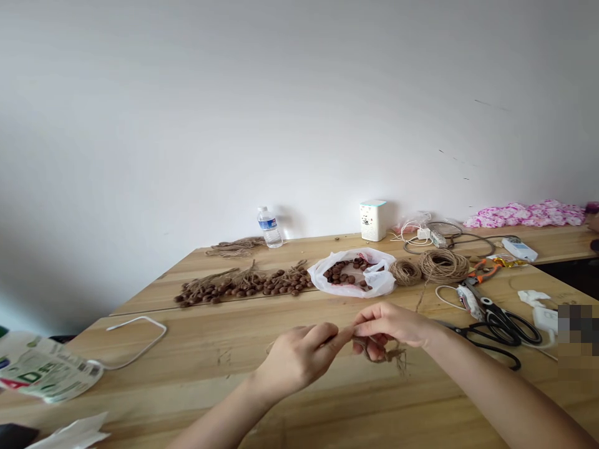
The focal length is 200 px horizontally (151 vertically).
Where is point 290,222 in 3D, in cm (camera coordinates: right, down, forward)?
(-3.1, -1.1, 93.4)

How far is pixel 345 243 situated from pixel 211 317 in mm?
515

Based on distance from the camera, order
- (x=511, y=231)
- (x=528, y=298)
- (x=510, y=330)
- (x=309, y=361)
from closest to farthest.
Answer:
(x=309, y=361), (x=510, y=330), (x=528, y=298), (x=511, y=231)

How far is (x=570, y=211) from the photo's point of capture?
0.680m

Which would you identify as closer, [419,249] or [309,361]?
[309,361]

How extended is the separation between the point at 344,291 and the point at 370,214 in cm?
41.0

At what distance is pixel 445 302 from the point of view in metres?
0.415

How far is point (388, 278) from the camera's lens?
481 millimetres

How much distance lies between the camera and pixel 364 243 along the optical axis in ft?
2.605

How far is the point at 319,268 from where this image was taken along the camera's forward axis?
535 mm

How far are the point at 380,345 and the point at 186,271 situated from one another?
774mm

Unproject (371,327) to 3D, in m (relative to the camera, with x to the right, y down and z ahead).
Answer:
(0.095, 0.183, 0.249)

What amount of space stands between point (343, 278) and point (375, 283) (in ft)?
0.370

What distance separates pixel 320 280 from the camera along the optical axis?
1.683ft

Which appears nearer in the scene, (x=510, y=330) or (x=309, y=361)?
(x=309, y=361)

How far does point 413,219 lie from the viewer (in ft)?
2.533

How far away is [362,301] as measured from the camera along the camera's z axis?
0.488 meters

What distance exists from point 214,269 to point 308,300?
42.3 centimetres

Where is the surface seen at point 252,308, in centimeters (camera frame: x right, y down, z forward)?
(-11.6, 29.2, 57.0)

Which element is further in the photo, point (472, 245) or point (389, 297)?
point (472, 245)

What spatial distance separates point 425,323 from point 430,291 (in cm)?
30.3

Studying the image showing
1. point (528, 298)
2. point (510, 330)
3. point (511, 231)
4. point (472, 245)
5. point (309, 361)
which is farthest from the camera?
point (511, 231)

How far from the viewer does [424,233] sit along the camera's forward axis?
684mm
